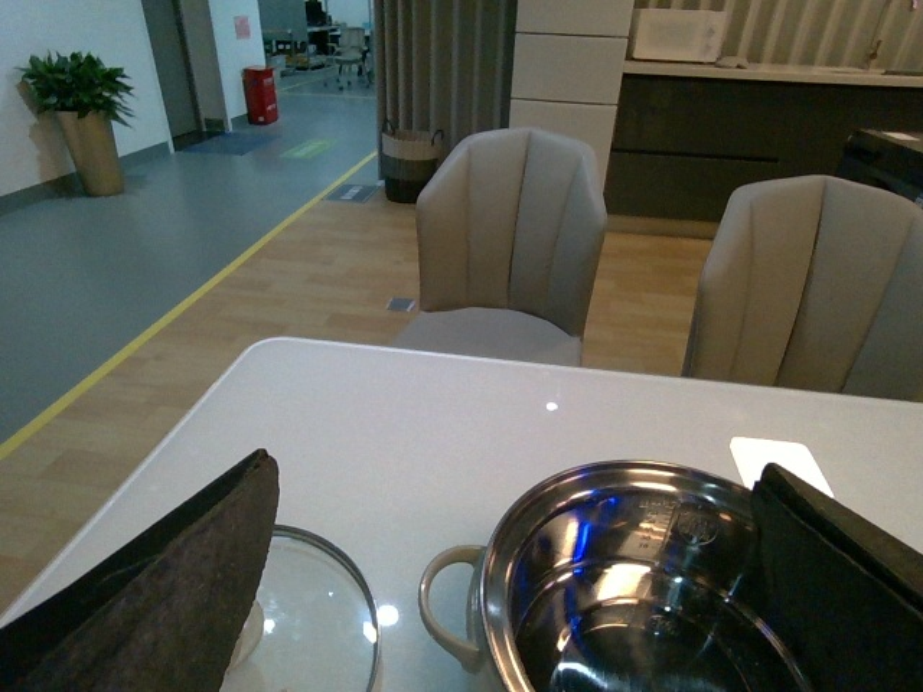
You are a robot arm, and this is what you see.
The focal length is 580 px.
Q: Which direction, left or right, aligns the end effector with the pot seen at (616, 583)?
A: Right
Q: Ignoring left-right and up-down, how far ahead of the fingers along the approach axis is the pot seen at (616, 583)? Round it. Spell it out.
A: Twenty centimetres
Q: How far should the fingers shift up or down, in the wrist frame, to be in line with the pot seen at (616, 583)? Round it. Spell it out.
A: Down twenty-nine centimetres
